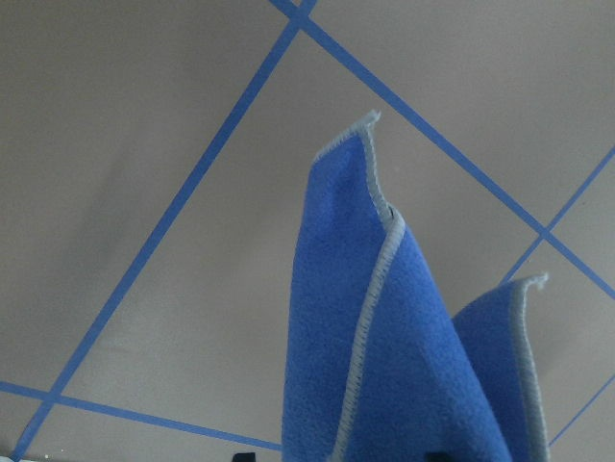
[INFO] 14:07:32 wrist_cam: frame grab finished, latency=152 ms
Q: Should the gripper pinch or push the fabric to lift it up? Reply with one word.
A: Pinch
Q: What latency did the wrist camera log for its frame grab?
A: 152 ms
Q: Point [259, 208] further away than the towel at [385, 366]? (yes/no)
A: yes
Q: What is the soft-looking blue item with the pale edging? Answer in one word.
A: Towel
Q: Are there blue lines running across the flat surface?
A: Yes, several blue lines cross the surface.
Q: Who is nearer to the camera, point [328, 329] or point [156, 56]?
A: point [328, 329]
